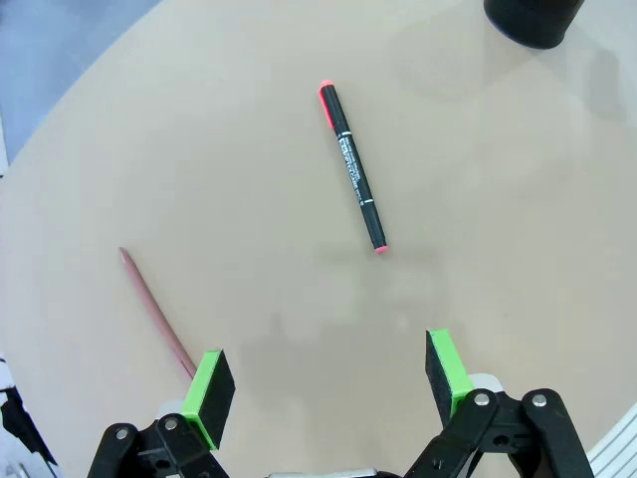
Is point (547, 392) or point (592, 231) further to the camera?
point (592, 231)

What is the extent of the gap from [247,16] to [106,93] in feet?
0.544

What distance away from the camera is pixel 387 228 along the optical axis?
0.815ft

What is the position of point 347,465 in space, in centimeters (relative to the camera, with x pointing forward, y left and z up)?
(23.5, -2.0, -16.2)

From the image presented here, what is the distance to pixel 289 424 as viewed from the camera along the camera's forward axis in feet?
0.803

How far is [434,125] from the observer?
25.0 centimetres

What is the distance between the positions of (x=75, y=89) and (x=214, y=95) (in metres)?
0.203

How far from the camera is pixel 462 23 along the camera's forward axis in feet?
0.835

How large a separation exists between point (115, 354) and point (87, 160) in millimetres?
191

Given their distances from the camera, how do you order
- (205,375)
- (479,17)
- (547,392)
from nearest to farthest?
1. (547,392)
2. (205,375)
3. (479,17)

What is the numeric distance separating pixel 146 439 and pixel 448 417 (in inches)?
3.79

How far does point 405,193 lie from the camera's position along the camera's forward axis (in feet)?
0.816

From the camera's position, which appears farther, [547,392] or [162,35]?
[162,35]

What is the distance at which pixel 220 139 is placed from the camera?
0.908 feet

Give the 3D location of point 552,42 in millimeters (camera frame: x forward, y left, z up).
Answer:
(228, -199, 176)

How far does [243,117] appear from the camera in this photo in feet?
0.904

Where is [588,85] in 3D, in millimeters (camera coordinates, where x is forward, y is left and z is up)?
(231, -234, 142)

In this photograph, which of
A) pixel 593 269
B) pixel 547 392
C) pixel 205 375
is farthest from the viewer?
pixel 593 269

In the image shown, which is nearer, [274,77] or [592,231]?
[592,231]

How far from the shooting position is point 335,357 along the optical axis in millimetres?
245

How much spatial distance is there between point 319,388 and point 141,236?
0.625 feet

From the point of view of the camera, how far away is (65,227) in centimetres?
29.9

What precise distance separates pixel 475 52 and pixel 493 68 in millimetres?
20
